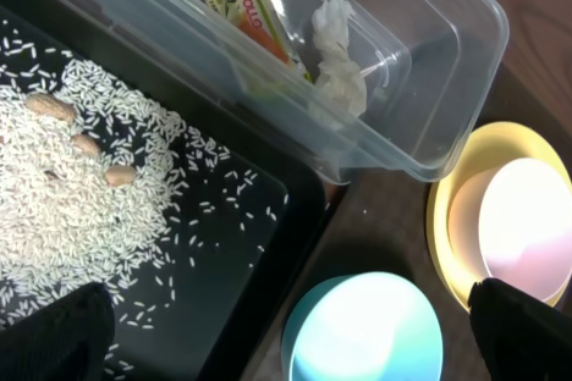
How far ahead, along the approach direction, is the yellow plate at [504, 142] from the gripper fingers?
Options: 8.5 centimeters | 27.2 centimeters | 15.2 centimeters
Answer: 27.2 centimeters
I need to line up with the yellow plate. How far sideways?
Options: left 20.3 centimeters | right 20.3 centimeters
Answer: right 20.3 centimeters
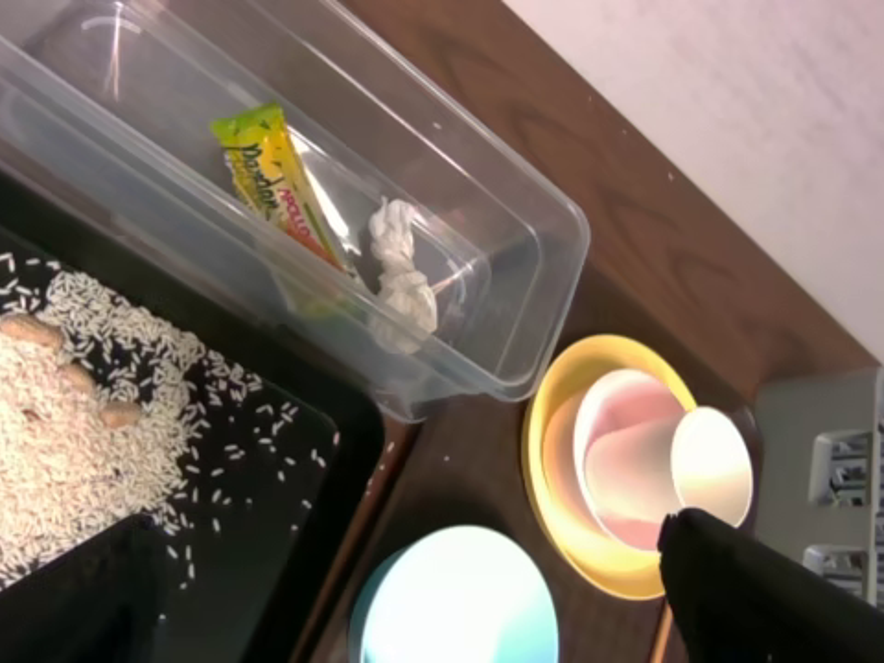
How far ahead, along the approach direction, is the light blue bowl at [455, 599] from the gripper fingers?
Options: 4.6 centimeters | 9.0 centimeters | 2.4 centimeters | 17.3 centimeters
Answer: 17.3 centimeters
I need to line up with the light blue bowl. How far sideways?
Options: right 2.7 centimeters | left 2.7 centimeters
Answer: right 2.7 centimeters
